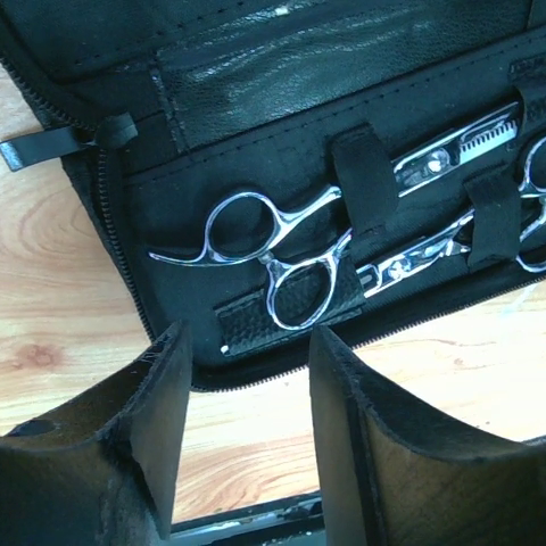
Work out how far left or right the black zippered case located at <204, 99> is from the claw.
0.5 in left
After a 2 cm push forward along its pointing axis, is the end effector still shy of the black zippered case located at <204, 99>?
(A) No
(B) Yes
B
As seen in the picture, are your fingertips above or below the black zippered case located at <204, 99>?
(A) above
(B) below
B
